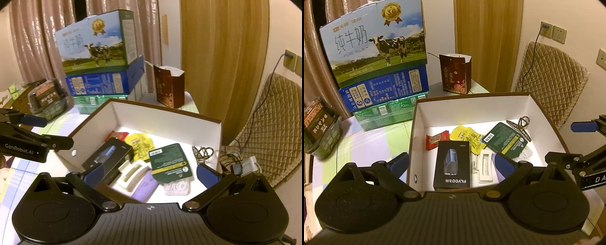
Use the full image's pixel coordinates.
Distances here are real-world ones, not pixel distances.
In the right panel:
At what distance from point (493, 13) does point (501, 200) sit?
80.6 centimetres

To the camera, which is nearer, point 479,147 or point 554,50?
point 479,147

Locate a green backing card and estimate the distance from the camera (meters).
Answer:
[507, 140], 0.364 meters

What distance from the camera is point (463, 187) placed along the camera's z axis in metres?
0.270

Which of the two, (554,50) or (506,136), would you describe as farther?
(554,50)

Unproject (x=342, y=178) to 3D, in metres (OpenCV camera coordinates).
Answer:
(-0.070, 0.037, 0.064)

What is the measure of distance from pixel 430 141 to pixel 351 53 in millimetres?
327

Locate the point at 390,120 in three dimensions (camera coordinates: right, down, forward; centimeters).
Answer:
(-21.0, 0.0, 44.7)

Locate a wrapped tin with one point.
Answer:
(321, 132)

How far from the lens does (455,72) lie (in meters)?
0.495

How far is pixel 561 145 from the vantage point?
0.823ft

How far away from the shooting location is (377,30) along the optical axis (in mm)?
247

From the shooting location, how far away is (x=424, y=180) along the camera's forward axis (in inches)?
12.82

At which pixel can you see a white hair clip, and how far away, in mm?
[486, 165], 344 mm

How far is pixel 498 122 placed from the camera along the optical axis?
45.3cm

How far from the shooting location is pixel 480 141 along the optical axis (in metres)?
0.395

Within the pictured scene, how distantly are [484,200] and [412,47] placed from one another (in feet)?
1.168

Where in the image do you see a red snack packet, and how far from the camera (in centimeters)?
(436, 140), 38.4 centimeters

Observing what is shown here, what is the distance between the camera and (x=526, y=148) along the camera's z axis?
341 mm

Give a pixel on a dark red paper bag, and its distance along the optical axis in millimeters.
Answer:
(456, 74), 498 millimeters

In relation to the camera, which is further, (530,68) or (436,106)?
(530,68)

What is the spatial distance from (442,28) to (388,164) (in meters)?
0.621

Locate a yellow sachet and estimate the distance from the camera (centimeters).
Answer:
(464, 135), 40.4 centimeters
